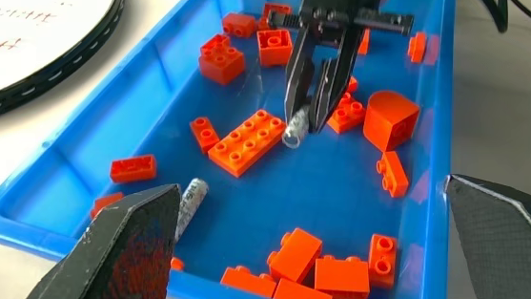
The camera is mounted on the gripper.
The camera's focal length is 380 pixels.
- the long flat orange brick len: 5.7cm.
